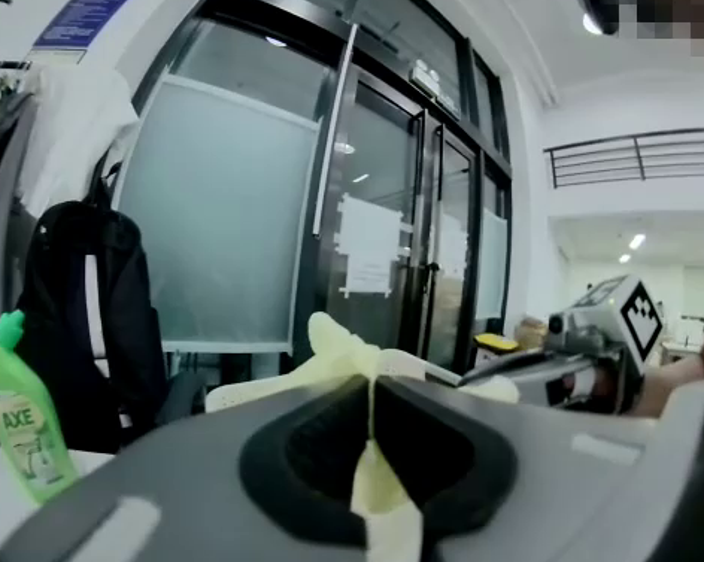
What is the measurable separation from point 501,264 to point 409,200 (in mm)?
1793

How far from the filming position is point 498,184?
2468mm

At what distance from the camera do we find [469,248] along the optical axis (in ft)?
6.501

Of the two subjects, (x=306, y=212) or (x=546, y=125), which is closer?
(x=306, y=212)

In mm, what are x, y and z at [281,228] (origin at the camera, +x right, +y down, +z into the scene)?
(-357, -259, 1084)

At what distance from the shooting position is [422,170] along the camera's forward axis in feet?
4.890

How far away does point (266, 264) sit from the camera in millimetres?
1063

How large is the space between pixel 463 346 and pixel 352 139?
6.607 ft

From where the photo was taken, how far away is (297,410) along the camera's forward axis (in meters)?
0.071

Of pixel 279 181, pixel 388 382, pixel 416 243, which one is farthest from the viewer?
pixel 416 243

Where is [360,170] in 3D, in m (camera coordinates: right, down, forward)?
(0.045, -0.664, 1.253)

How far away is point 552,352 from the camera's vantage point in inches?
6.49

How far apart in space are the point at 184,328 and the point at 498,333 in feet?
10.378

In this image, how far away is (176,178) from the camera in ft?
2.591

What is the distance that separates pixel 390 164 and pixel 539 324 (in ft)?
7.264

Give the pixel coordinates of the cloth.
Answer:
(382, 509)

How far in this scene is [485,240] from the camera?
2.144 m

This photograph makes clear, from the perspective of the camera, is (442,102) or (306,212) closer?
(306,212)
